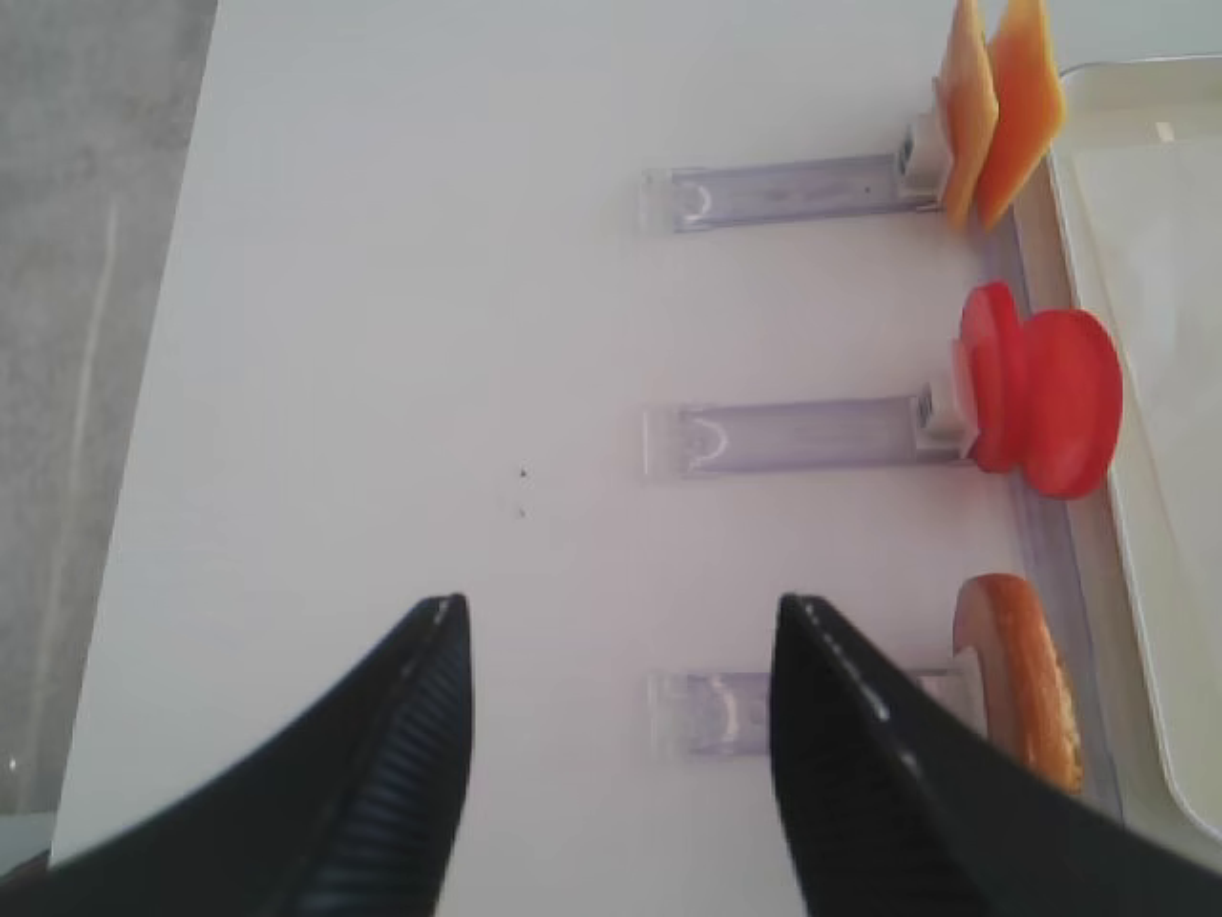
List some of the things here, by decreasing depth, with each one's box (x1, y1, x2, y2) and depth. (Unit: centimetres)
clear plastic rail: [642, 155, 938, 233], 50.4 cm
white plastic tray: [1052, 57, 1222, 837], 48.4 cm
clear plastic rail: [645, 395, 960, 478], 45.5 cm
orange toy slice: [936, 0, 999, 229], 42.3 cm
orange toy slice: [976, 0, 1065, 229], 41.3 cm
brown toy bread slice: [953, 575, 1083, 793], 30.3 cm

